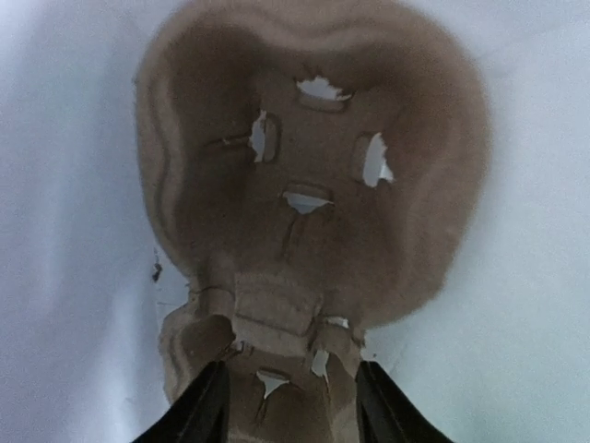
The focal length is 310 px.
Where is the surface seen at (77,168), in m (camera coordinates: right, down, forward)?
(-0.116, -0.026, 0.141)

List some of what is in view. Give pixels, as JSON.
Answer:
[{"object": "brown pulp cup carrier", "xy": [304, 185]}]

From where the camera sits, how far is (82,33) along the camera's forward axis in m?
0.120

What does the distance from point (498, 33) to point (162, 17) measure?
0.176 m

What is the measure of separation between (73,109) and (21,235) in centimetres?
9.0

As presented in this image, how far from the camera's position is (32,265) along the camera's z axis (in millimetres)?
154

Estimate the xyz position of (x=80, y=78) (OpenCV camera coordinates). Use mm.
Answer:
(-111, -72, 128)

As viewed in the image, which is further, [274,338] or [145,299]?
[145,299]

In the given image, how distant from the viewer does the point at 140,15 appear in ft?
0.399

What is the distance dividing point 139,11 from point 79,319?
0.185m

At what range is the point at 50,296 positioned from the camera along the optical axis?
16.0cm

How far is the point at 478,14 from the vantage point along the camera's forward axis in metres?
0.123

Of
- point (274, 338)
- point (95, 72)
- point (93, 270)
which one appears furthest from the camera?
point (93, 270)

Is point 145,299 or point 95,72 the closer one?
point 95,72

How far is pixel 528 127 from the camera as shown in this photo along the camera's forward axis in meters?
0.138

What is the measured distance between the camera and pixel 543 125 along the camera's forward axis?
0.137m

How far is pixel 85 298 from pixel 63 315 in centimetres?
2.7

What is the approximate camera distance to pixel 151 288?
0.163 meters
